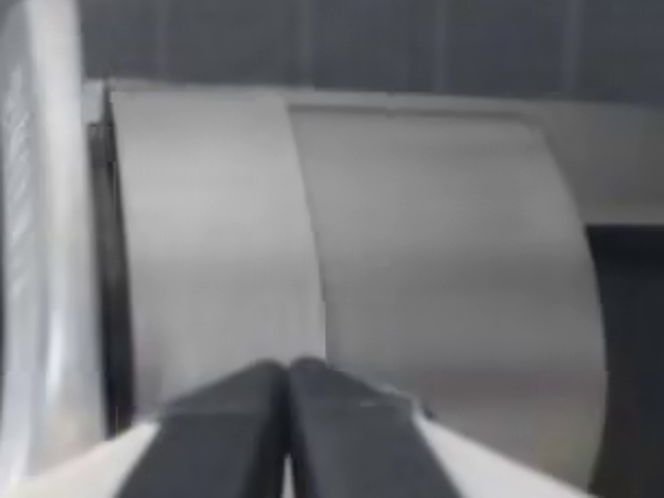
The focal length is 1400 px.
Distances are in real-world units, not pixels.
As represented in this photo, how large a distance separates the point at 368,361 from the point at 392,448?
14.1 cm

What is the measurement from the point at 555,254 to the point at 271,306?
0.056m

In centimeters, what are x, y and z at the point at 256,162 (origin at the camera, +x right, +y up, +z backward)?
(-1.3, 1.5, -24.2)

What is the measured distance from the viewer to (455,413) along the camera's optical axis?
9.34 inches

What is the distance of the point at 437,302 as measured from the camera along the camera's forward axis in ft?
0.784

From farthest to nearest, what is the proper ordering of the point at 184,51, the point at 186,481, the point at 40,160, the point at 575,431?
the point at 184,51, the point at 575,431, the point at 40,160, the point at 186,481

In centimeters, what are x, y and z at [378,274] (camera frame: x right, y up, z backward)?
(0.8, -0.4, -23.7)

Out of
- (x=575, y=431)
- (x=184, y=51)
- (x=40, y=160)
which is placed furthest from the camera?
(x=184, y=51)

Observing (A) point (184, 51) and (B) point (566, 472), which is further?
(A) point (184, 51)

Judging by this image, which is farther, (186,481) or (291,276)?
(291,276)

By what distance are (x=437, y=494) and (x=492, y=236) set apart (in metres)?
0.169

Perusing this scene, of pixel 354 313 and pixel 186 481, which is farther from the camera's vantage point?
pixel 354 313

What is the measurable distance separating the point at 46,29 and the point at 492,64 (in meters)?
0.265

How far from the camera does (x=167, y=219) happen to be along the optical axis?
22.8 cm

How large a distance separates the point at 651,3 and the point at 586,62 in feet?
0.095

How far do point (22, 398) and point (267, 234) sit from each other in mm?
53

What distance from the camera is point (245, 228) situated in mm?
232

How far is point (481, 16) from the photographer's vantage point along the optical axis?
462mm

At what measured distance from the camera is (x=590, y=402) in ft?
0.809

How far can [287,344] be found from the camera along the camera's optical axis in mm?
224

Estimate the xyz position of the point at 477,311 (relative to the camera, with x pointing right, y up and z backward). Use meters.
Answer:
(0.025, -0.011, -0.241)

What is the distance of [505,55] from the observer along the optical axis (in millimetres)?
468

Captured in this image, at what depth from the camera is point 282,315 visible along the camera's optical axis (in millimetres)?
226
